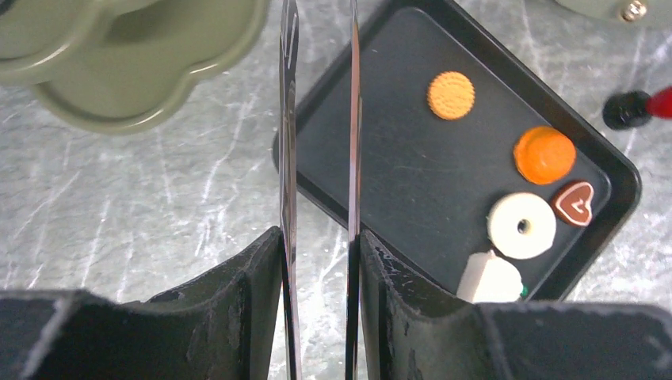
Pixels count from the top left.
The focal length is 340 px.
Sweeping sideways from the photo's centre, which direction gets you to the edge without ever passing the white doughnut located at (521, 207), left or right?
=> Left
Is the gripper's horizontal pixel coordinate smaller or larger than the white doughnut's, when x is measured from the left edge of the camera image?
=> Smaller
Which half of the picture would contain the round cookie located at (451, 95), left or right, after a flip that keeps the top and bottom edges where they are?
=> Left
From the camera's view, is it false that the round cookie located at (451, 95) is to the right of the gripper?
=> No
